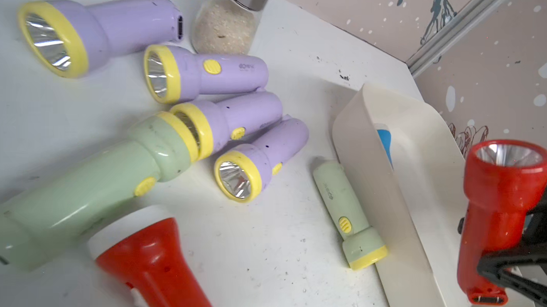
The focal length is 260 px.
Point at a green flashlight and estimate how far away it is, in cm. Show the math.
Location: (364, 249)
Edges: (318, 166), (372, 263)
Size in pixels = √((372 − 318)² + (263 − 166)²) = 111 px
Real size ≈ 11.9 cm
Depth = focal length × real size / size in pixels = 260 × 11.9 / 111 = 27.9 cm
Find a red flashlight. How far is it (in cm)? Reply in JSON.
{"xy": [509, 166], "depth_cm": 15.8}
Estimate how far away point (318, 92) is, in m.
0.41
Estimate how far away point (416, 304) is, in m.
0.28
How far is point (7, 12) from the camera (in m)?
0.20
